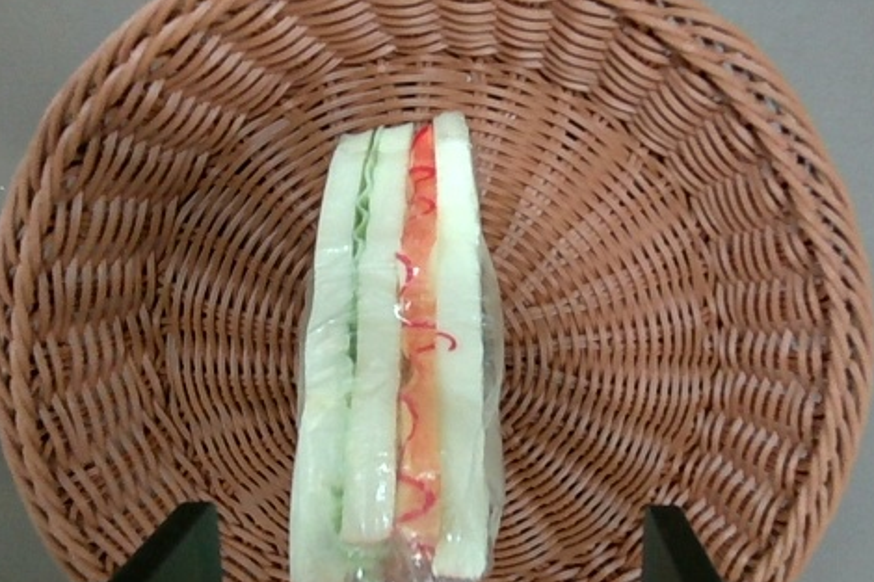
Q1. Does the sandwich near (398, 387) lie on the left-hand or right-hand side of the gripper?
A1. left

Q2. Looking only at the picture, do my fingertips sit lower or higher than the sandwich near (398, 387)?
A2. lower

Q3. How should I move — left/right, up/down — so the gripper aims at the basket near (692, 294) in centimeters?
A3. 9.1 cm right / 2.9 cm up

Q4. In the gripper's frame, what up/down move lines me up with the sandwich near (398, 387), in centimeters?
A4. 2.1 cm up

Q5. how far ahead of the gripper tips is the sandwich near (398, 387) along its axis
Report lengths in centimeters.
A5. 2.9 cm

